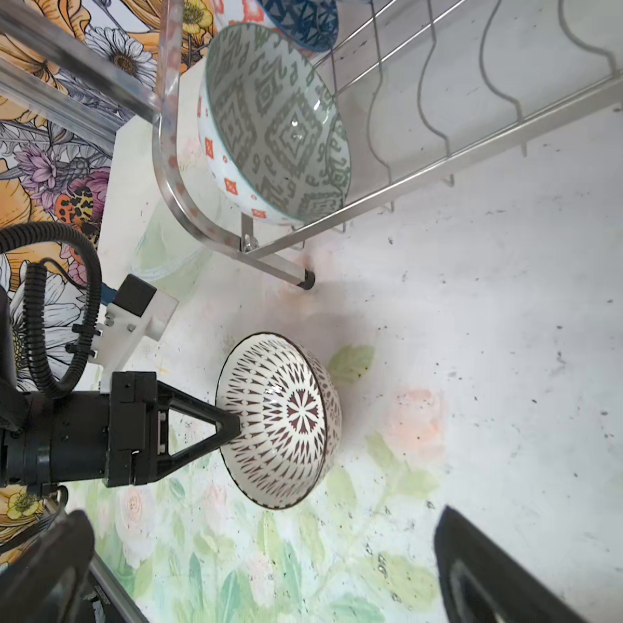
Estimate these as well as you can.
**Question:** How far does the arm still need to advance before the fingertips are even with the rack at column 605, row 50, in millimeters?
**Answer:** 171 mm ahead.

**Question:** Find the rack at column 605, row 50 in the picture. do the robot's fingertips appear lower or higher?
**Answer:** The robot's fingertips are lower in the picture.

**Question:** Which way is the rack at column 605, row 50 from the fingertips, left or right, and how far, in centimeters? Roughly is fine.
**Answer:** Should be 19 cm to the right.

